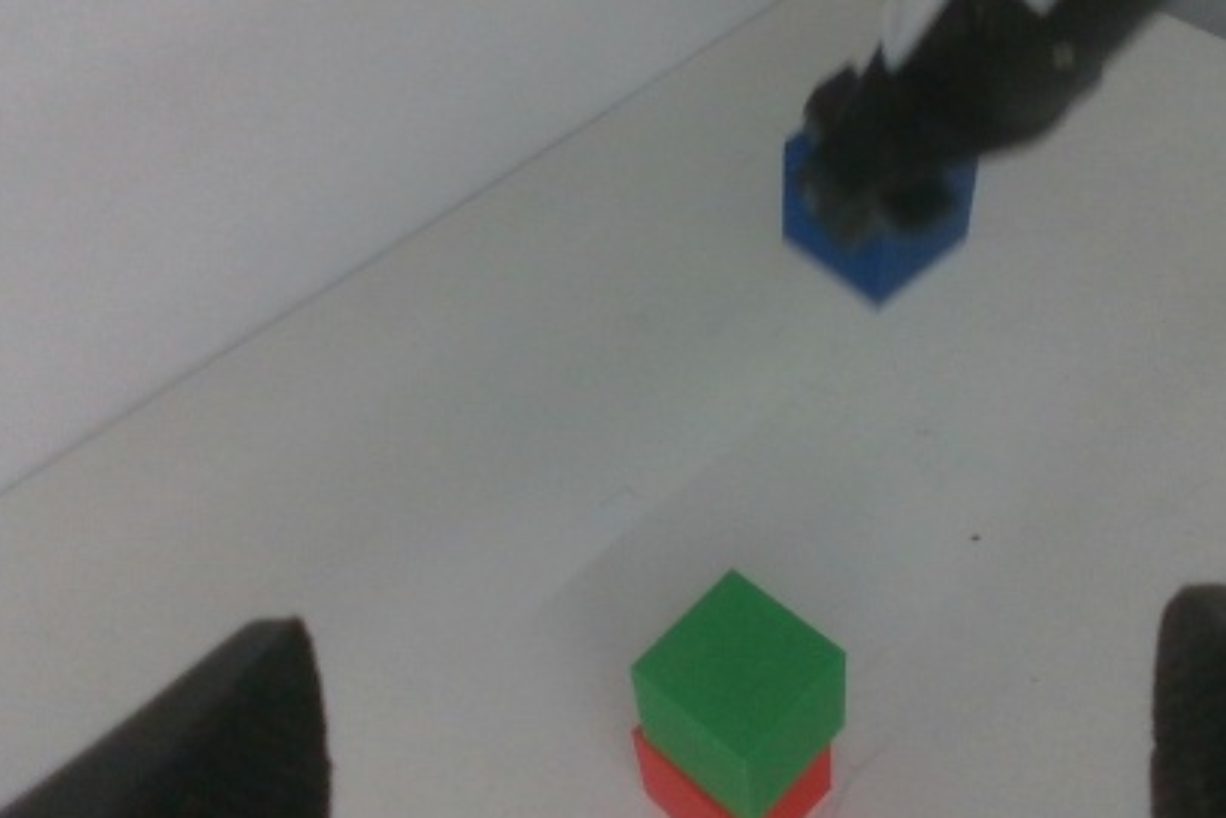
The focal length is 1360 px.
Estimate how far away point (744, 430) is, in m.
0.645
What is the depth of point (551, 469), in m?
0.642
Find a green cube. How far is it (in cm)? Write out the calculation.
Position in the image: (744, 674)
Endpoints: (671, 628), (814, 758)
Size in pixels = √((814 − 671)² + (758 − 628)²) = 193 px
Physical size ≈ 6.5 cm
Depth = focal length × physical size ÷ size in pixels = 1360 × 6.5 ÷ 193 = 45.8 cm
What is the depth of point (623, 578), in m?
0.598
